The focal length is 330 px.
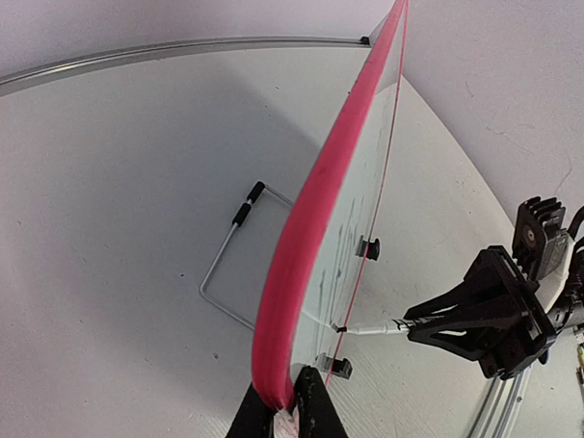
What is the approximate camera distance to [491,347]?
21.7 centimetres

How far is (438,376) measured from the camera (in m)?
0.387

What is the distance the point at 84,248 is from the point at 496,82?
88.8 cm

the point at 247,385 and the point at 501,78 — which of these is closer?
the point at 247,385

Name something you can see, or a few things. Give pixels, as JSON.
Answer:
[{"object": "wire stand", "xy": [242, 216]}, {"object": "marker", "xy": [370, 326]}]

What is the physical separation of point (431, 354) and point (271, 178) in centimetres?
32.3

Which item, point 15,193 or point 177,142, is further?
point 177,142

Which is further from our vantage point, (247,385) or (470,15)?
(470,15)

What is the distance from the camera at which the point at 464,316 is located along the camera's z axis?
8.26 inches

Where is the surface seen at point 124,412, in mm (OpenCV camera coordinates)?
(-138, 161, 215)

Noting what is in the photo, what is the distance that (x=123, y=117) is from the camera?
342 mm

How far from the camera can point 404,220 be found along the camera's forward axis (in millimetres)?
497

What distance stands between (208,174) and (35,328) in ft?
0.805

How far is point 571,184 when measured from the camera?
0.604m

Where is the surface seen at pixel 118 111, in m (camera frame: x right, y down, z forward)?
(-0.210, -0.129, 0.343)

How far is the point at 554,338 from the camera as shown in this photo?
18.2 cm

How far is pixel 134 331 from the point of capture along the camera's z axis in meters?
0.252

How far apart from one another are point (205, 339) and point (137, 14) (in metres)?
0.439
